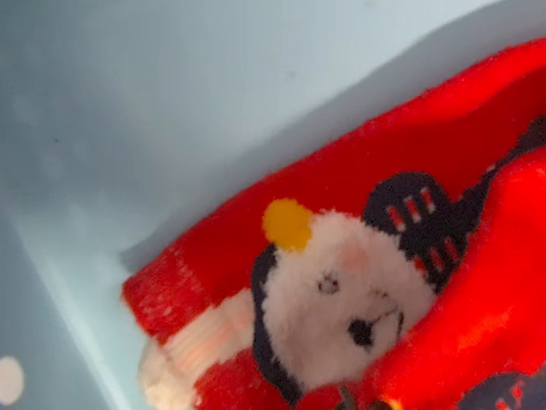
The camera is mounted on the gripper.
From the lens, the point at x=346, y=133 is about 5 inches away.
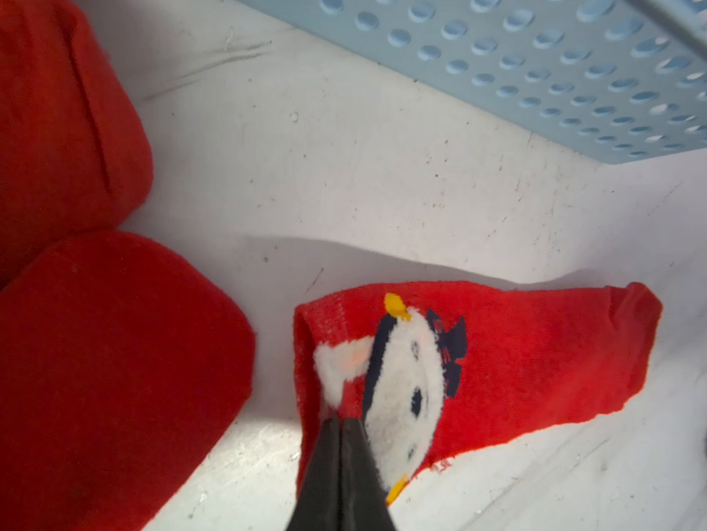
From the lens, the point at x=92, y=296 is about 4 inches away.
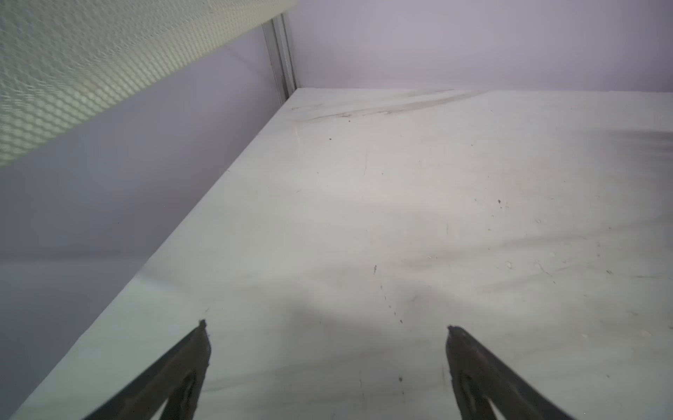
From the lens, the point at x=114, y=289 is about 8 inches away.
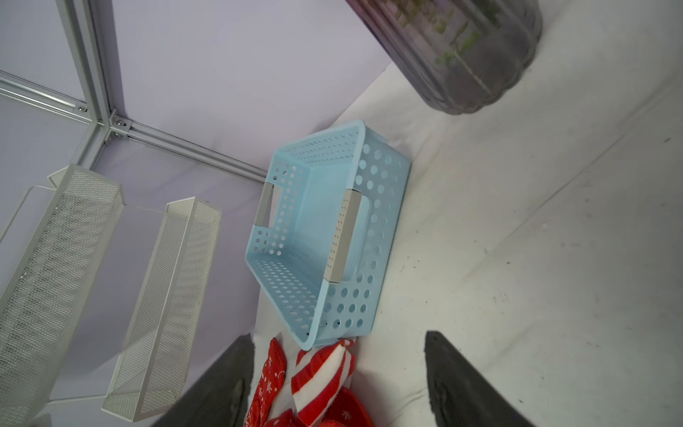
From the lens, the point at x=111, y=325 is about 18 inches away.
